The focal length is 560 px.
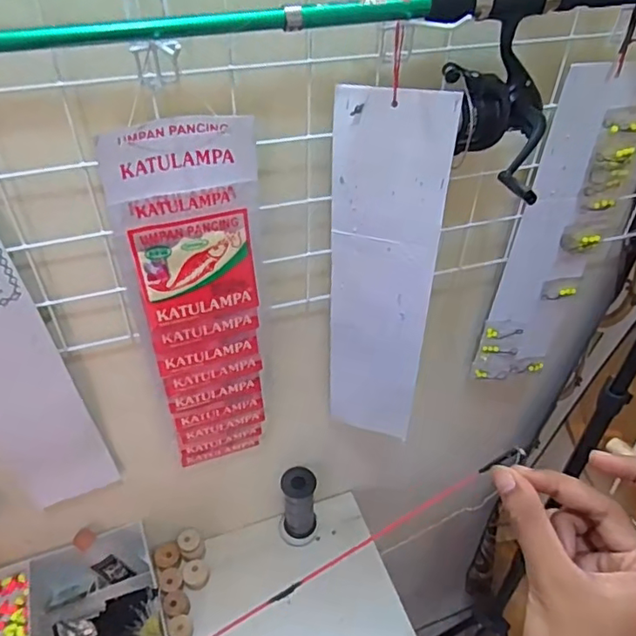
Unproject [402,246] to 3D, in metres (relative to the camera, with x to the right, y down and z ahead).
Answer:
(0.077, -0.065, 0.509)

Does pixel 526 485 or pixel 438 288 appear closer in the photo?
pixel 526 485

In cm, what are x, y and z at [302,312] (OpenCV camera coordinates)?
(-1.7, -0.6, 60.3)

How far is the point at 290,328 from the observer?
62.3 centimetres

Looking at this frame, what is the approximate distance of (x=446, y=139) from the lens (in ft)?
1.464

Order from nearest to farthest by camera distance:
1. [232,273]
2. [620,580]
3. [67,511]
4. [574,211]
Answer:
[620,580] → [232,273] → [574,211] → [67,511]

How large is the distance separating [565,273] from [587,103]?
19.8 centimetres

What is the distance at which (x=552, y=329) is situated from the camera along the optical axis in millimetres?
722

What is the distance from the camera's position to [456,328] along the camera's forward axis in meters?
0.730

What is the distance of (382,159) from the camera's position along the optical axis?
18.25 inches

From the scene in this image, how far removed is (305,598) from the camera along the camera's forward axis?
736 mm

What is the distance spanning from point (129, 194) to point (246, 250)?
0.109 metres

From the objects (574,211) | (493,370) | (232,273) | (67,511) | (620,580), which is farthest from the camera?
(493,370)

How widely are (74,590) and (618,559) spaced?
2.376ft

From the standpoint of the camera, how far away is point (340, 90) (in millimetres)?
438

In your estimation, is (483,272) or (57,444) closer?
(57,444)

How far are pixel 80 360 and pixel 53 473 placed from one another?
0.155 m

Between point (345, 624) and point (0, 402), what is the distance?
50.5 cm

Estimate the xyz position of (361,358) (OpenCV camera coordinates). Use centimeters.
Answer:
(4.7, 4.5, 61.0)

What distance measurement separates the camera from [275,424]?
0.726 meters

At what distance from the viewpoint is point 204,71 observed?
403 mm

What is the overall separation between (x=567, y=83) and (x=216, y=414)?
478mm

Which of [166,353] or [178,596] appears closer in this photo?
[166,353]
